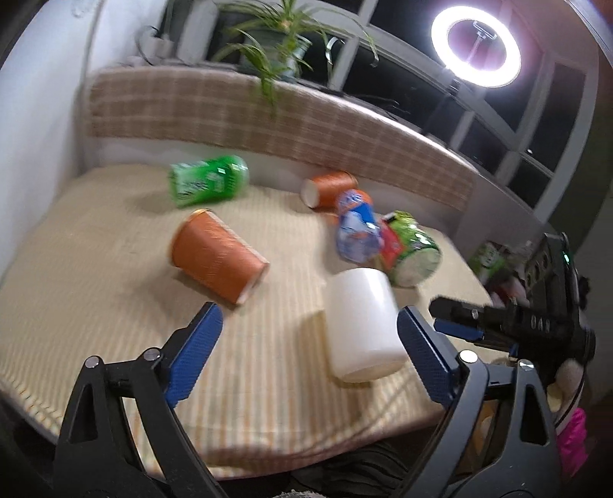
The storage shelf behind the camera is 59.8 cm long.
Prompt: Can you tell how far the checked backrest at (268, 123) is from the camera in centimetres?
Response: 36.3 cm

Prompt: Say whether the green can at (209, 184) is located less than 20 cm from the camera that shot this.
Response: nope

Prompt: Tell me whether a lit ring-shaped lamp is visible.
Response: Yes, at the upper right.

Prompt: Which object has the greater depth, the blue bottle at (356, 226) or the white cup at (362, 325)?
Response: the blue bottle

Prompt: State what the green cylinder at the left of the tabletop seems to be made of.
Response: It seems to be made of thin metal, like a drink can.

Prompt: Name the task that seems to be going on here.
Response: Picking up cups and cans

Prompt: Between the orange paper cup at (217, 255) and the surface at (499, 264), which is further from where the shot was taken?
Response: the surface at (499, 264)

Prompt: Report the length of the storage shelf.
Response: The storage shelf is 59.8 cm long.

